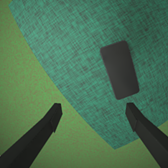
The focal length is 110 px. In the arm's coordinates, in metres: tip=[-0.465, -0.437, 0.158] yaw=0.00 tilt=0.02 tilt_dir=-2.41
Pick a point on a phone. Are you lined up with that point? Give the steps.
Phone: at (120, 69)
Where the gripper would land: (94, 69)
Gap right in the picture: about 0.063 m
Gap up in the picture: about 0.001 m
Picture right, in the arm's axes = (cos(yaw), sin(yaw)) = (cos(0.00), sin(0.00)) = (1.000, 0.000)
Picture up, in the arm's axes = (-sin(yaw), cos(yaw)) = (0.000, 1.000)
Move = gap right * picture right + gap up * picture up = 0.063 * (1.000, 0.000) + 0.001 * (0.000, 1.000) = (0.063, 0.001) m
New position = tip + move = (-0.465, -0.437) + (0.063, 0.001) = (-0.402, -0.436) m
Distance to move = sqrt(0.063^2 + 0.001^2) = 0.063 m
Lined up (within 0.02 m)? 0.063 >= 0.02, so no
